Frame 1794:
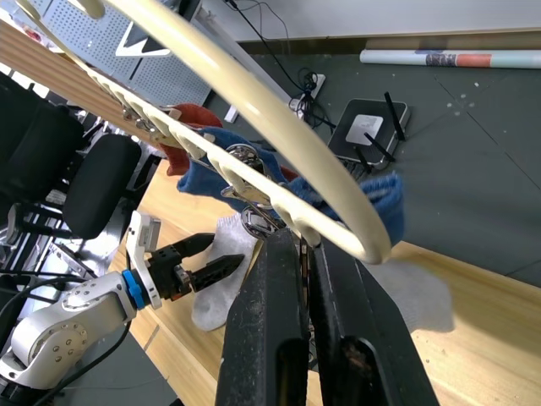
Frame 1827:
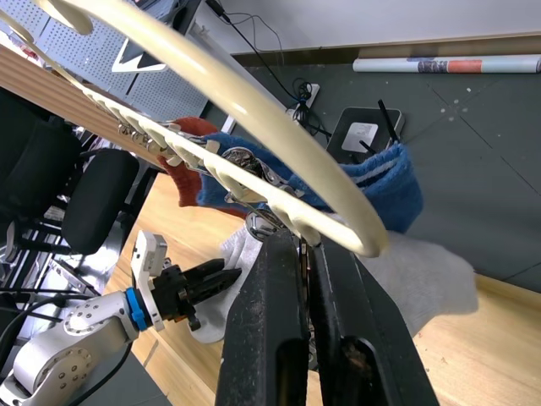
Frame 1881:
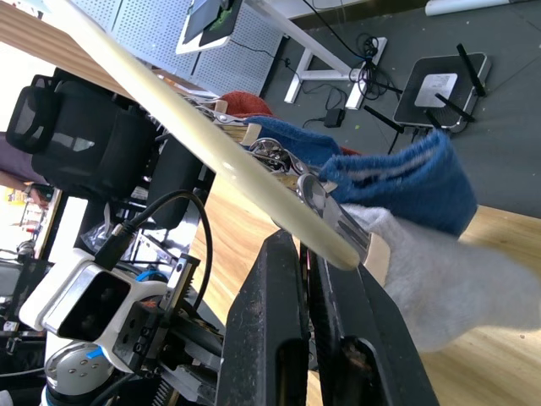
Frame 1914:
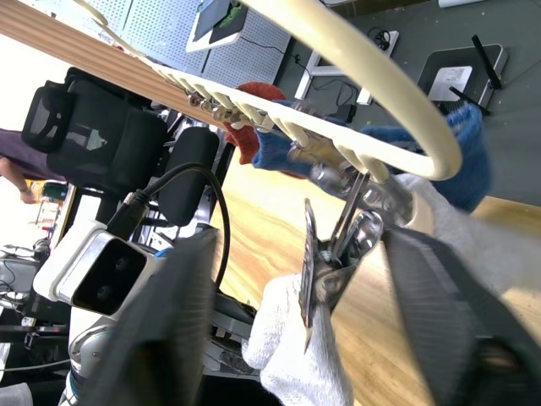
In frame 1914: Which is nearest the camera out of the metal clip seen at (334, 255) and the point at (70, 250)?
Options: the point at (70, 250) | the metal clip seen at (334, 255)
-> the metal clip seen at (334, 255)
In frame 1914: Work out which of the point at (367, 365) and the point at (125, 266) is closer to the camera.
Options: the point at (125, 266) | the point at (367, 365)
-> the point at (125, 266)
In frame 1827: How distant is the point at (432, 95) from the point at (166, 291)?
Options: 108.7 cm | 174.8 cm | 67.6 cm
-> 108.7 cm
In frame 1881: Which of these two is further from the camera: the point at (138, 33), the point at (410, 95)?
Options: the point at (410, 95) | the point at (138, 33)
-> the point at (138, 33)
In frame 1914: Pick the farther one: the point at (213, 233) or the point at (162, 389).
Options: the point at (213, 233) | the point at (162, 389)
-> the point at (213, 233)
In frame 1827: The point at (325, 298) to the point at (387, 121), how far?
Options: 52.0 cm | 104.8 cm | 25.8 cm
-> 104.8 cm
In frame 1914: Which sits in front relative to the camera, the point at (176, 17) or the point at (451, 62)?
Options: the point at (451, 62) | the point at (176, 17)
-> the point at (451, 62)
